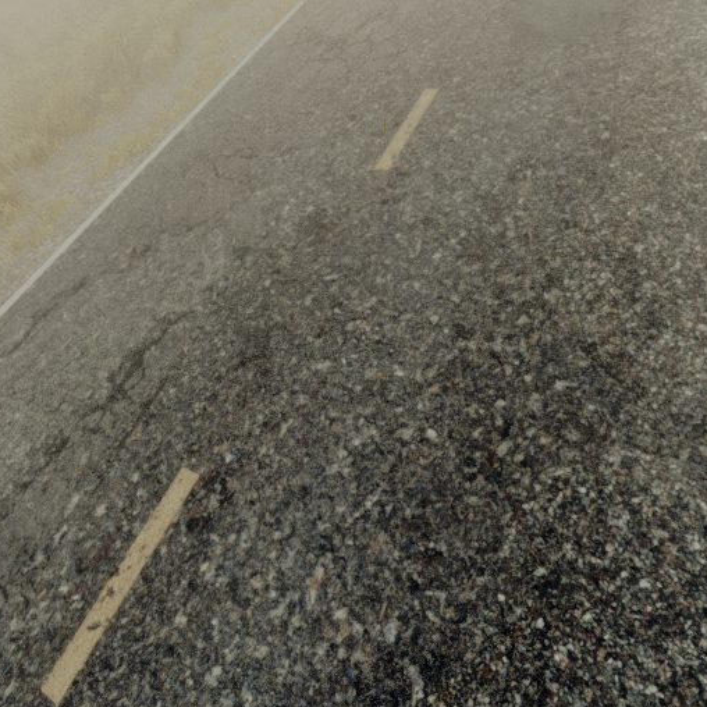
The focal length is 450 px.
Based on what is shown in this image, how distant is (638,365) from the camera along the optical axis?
117 inches

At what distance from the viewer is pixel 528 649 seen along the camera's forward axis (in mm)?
2209

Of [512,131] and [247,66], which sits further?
[247,66]

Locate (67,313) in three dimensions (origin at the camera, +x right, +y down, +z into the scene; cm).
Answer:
(-302, -41, 464)

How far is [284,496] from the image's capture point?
291 cm

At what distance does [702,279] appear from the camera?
10.7 feet

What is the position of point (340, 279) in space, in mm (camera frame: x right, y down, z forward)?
(-123, -642, 3953)

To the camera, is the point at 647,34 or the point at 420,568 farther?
the point at 647,34

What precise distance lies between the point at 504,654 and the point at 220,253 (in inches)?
160

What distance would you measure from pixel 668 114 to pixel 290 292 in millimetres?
3856

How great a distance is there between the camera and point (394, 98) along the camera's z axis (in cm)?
550

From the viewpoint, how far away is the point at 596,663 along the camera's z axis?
2.13 metres

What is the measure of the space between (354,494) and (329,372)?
0.98 meters

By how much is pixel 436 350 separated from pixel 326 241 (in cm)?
165

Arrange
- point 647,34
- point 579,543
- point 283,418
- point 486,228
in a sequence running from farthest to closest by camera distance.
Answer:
point 647,34, point 486,228, point 283,418, point 579,543

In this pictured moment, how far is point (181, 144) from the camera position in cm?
632

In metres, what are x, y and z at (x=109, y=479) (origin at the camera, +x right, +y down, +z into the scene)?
(-1.86, 0.96, 3.28)

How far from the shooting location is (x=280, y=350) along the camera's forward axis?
11.9 feet

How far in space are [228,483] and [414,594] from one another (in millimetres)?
1425

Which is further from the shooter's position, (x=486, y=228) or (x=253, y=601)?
(x=486, y=228)

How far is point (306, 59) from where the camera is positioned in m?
6.81

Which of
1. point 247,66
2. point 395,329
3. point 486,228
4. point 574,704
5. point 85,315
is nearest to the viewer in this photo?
point 574,704

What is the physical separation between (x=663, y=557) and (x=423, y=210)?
3207 mm
